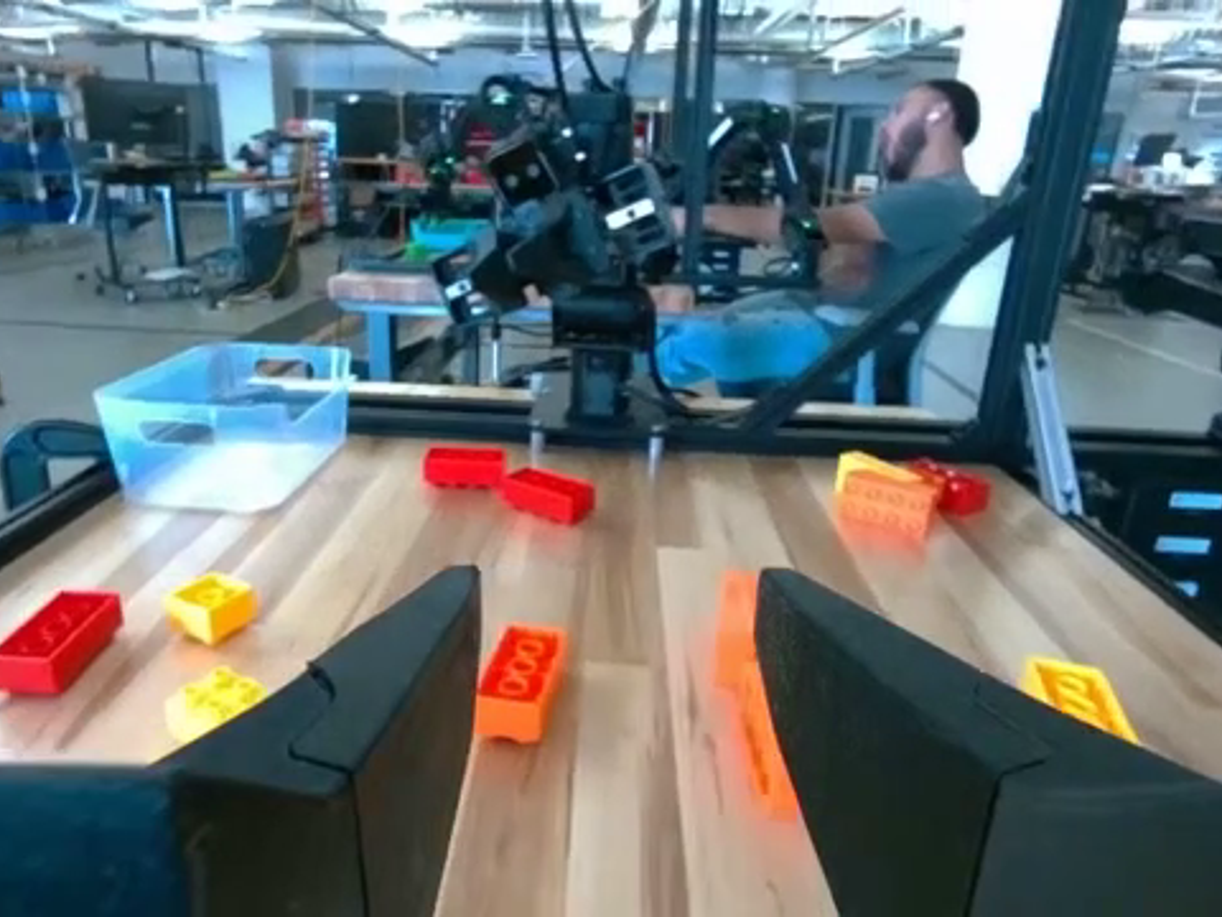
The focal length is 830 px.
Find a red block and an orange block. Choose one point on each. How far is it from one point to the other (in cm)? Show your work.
Red block: pixel (52, 648), depth ≈ 39.5 cm
Orange block: pixel (520, 678), depth ≈ 38.4 cm
Gap across the image ≈ 22.8 cm
Depth gap = 39.5 − 38.4 = 1.1 cm
Distance = √(gap across the image² + depth gap²) = √(22.8² + 1.1²) = 22.8 cm
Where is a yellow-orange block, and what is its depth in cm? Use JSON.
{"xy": [215, 599], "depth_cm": 44.1}
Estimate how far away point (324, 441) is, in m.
0.691
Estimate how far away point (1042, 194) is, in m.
0.660
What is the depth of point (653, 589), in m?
0.511
